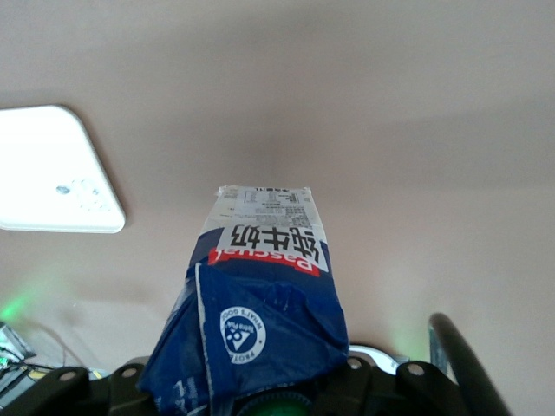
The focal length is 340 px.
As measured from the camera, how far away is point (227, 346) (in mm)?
94

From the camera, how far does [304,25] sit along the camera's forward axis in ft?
1.12

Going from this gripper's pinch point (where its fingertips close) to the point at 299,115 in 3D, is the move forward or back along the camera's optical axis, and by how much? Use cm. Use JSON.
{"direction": "forward", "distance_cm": 23.4}

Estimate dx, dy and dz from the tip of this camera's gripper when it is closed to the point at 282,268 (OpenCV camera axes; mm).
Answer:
(12, -39, -47)

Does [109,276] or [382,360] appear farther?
[109,276]

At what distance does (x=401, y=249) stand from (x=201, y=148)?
31.2 cm

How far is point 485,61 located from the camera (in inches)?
12.84

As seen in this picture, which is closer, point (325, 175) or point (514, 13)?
point (514, 13)

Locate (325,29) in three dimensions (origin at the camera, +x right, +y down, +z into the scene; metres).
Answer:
(0.047, -0.184, 0.340)

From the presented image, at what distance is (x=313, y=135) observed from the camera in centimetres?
40.8

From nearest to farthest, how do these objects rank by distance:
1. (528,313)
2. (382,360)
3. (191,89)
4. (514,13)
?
1. (514,13)
2. (191,89)
3. (528,313)
4. (382,360)

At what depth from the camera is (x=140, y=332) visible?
2.542 ft

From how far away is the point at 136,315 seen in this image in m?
0.73

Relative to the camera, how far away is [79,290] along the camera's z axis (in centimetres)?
72.6

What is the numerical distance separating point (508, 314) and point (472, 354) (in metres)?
0.51

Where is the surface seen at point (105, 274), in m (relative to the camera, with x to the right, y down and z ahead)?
(-0.349, 0.130, 0.669)

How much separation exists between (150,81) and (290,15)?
190mm

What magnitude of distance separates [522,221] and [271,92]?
1.138 ft

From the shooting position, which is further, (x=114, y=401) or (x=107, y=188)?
(x=107, y=188)

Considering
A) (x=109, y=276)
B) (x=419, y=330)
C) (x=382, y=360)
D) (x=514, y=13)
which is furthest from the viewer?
(x=109, y=276)

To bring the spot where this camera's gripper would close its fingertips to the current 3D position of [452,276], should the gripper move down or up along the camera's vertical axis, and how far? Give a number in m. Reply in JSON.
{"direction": "down", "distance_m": 0.037}

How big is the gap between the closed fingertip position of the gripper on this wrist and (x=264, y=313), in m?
0.07

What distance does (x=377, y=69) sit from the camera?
351 millimetres

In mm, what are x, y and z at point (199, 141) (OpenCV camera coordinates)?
(-108, -91, 448)

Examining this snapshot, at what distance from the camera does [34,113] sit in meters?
0.47

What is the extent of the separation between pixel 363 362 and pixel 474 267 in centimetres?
43.6
